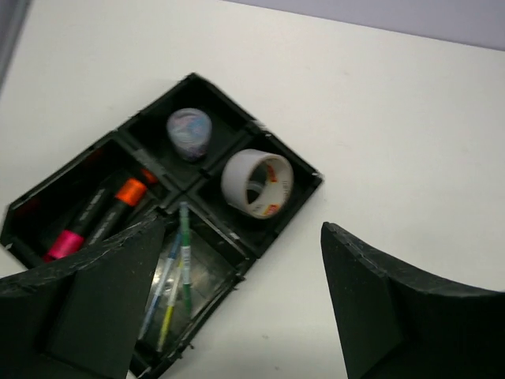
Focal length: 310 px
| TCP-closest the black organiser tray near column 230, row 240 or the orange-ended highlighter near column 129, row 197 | the black organiser tray |
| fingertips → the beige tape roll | 0.238 m |
